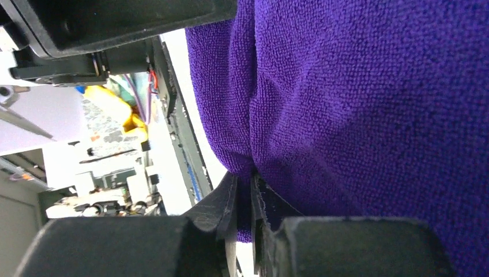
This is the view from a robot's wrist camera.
What's the distance from the claw tips to the purple cloth at (342, 83) in centimeters?
8.7cm

